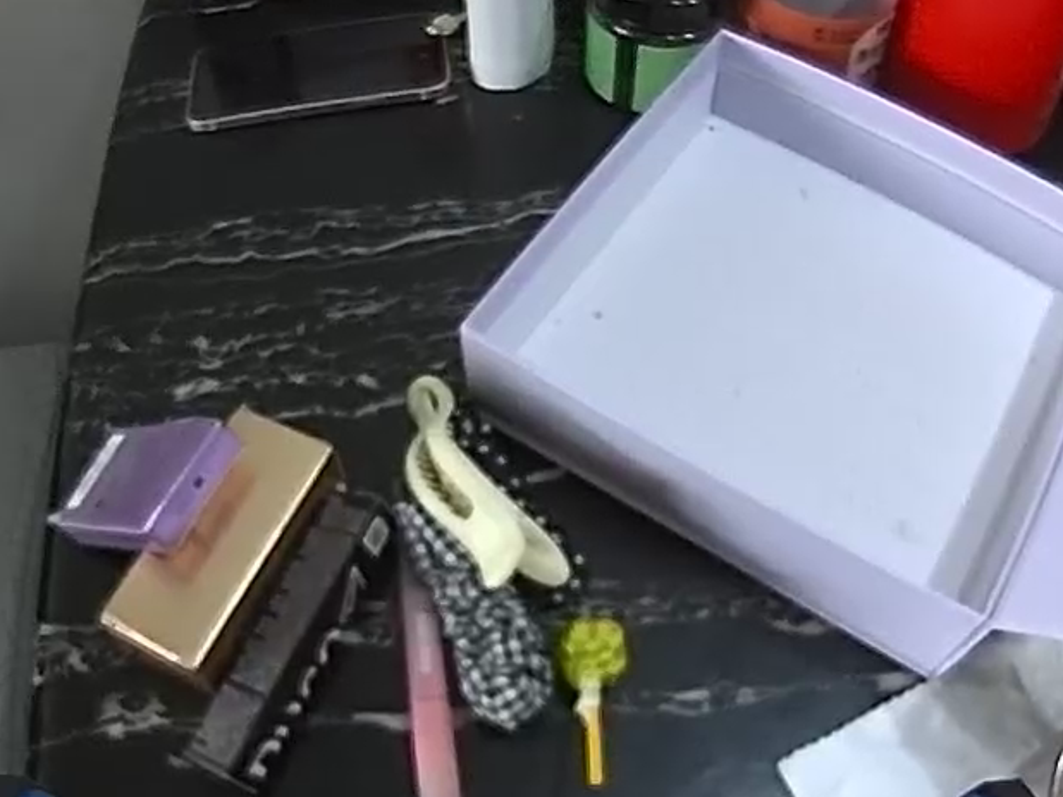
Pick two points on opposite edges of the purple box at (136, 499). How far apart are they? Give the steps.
Actual span ≈ 5.9 cm
Endpoints: (103, 548), (194, 416)
Span in the image = √((194 − 103)² + (548 − 416)²) = 160 px
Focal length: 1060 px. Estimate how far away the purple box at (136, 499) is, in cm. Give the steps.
Distance = focal length × actual span / span in the image = 1060 × 5.9 / 160 = 39.1 cm
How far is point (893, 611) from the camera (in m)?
0.36
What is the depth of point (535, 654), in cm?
36.3
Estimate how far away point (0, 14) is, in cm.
62.2
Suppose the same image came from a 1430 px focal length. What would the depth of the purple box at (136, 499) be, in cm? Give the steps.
Distance = focal length × actual span / span in the image = 1430 × 5.9 / 160 = 52.7 cm
